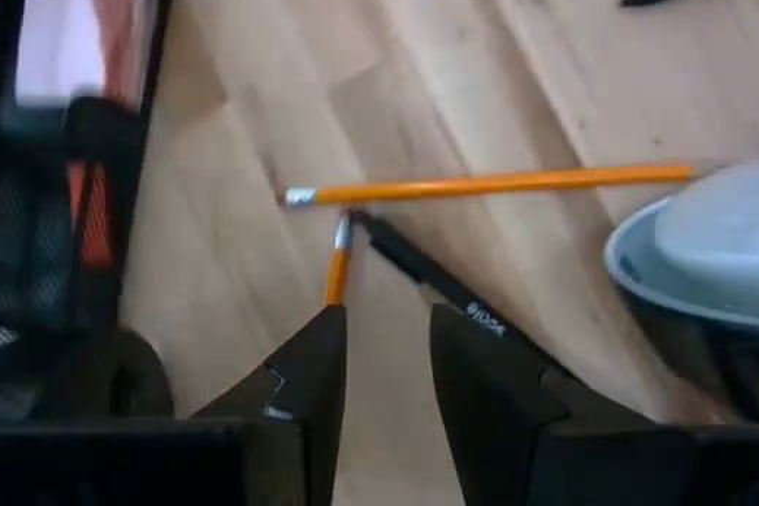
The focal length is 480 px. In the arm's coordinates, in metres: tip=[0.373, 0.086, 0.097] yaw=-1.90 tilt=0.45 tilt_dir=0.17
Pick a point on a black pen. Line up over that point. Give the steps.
Black pen: pixel (417, 265)
Where the gripper would land: (431, 298)
Offset right in the picture ≈ -0.006 m
Offset up in the picture ≈ 0.015 m
Picture right, in the arm's axes = (cos(yaw), sin(yaw)) = (cos(-1.90), sin(-1.90)) = (-0.323, -0.946)
Picture up, in the arm's axes = (-sin(yaw), cos(yaw)) = (0.946, -0.323)
Move = offset right × picture right + offset up × picture up = -0.006 × (-0.323, -0.946) + 0.015 × (0.946, -0.323) = (0.016, 0.001) m
New position = tip + move = (0.373, 0.086) + (0.016, 0.001) = (0.389, 0.087) m
Distance to move = √(0.016² + 0.001²) = 0.016 m
Lined up to begin with (within 0.02 m)? 0.016 < 0.02, so yes
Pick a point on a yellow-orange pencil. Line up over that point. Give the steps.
Yellow-orange pencil: pixel (587, 177)
Where the gripper would land: (431, 298)
Offset right in the picture ≈ 0.067 m
Offset up in the picture ≈ 0.052 m
Picture right, in the arm's axes = (cos(yaw), sin(yaw)) = (cos(-1.90), sin(-1.90)) = (-0.323, -0.946)
Picture up, in the arm's axes = (-sin(yaw), cos(yaw)) = (0.946, -0.323)
Move = offset right × picture right + offset up × picture up = 0.067 × (-0.323, -0.946) + 0.052 × (0.946, -0.323) = (0.028, -0.080) m
New position = tip + move = (0.373, 0.086) + (0.028, -0.080) = (0.401, 0.006) m
Distance to move = √(0.028² + (-0.080)²) = 0.085 m
Lined up to begin with (within 0.02 m)? 0.085 ≥ 0.02, so no
